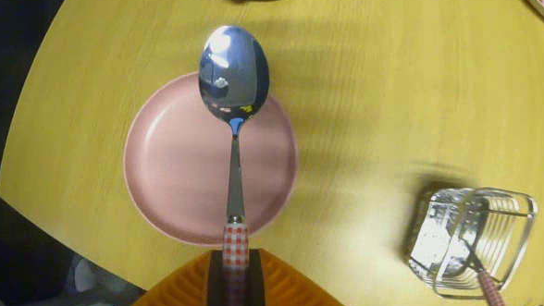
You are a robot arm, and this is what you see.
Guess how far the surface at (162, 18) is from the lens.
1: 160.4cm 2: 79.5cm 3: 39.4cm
3

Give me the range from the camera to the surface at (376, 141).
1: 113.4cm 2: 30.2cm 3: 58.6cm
2

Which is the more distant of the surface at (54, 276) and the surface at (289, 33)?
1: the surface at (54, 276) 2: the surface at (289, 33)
1

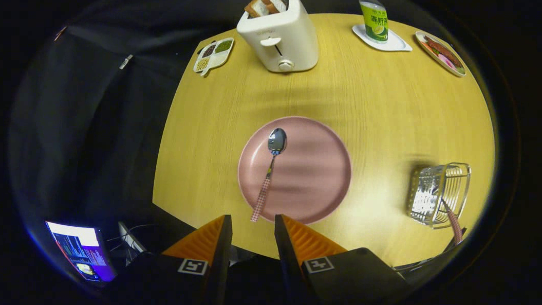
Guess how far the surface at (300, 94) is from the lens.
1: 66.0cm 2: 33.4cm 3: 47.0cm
2

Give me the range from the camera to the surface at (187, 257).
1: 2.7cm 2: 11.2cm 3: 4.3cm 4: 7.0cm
4

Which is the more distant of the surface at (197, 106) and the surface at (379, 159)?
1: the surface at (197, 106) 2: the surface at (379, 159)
1

